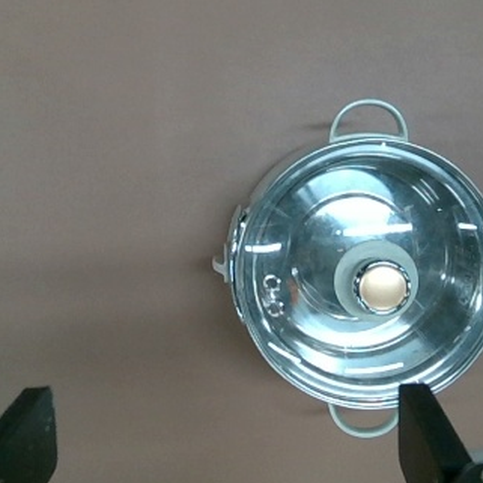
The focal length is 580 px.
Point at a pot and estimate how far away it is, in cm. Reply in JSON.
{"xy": [363, 259], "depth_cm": 47.9}
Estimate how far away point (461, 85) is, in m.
0.64
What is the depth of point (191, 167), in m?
0.64
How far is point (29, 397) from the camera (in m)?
0.14
